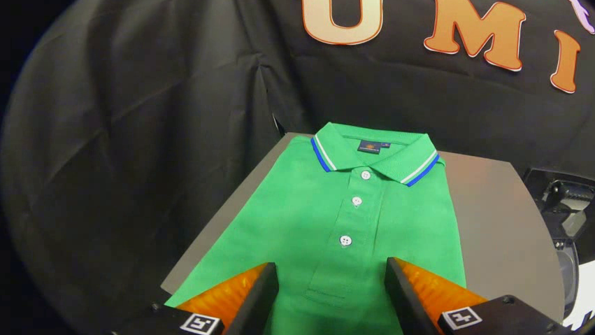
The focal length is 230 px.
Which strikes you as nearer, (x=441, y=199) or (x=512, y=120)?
(x=441, y=199)

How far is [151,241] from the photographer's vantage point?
1.966 ft

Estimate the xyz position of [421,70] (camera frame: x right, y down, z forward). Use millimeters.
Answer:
(427, -405, 662)

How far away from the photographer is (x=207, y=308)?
8.6 cm

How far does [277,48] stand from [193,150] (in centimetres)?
57.2

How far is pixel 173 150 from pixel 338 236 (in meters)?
0.656

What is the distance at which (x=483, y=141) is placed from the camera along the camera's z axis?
2.277 ft

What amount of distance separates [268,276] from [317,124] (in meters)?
0.939

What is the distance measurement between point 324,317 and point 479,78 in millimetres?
902

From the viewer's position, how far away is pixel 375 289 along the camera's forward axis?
137 millimetres

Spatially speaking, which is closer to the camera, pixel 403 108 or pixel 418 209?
pixel 418 209

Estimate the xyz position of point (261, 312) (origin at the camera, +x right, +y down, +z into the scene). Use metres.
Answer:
(-0.024, 0.090, 0.101)

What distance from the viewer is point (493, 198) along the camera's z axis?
20.8 cm

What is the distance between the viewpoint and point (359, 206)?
0.215 m

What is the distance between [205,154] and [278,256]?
0.696 meters

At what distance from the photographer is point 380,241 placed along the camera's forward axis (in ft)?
0.582

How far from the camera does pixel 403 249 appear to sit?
166mm

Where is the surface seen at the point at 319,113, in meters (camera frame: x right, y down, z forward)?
(0.090, -0.270, 0.973)

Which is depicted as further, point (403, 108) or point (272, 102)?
point (272, 102)

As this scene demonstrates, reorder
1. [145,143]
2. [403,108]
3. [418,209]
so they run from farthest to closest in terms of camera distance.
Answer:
[403,108] → [145,143] → [418,209]

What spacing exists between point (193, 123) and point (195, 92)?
119 millimetres

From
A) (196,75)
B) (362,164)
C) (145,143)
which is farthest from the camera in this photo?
(196,75)

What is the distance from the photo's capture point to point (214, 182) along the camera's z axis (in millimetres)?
840
